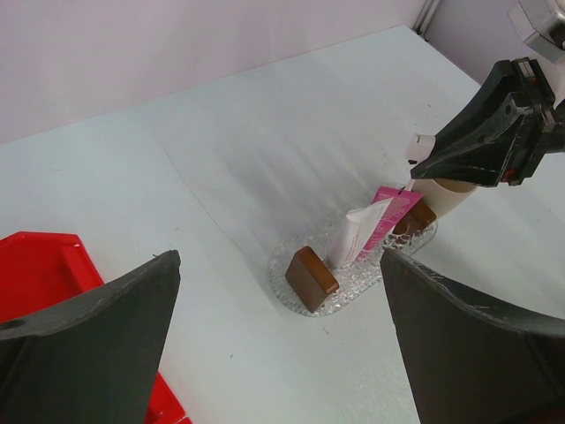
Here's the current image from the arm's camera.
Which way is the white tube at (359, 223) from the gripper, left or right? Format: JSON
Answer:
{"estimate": "right"}
